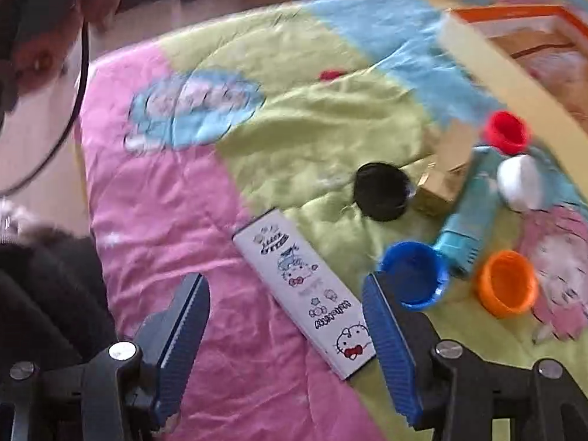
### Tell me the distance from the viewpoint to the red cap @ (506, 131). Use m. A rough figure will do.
0.20m

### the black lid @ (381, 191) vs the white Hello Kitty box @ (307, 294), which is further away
the black lid

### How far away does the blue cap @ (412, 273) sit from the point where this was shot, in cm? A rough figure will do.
15cm

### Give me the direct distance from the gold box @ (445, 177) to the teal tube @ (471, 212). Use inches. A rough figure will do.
1in

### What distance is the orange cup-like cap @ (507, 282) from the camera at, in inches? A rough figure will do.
6in

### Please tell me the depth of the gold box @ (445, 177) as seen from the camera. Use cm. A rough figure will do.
17cm

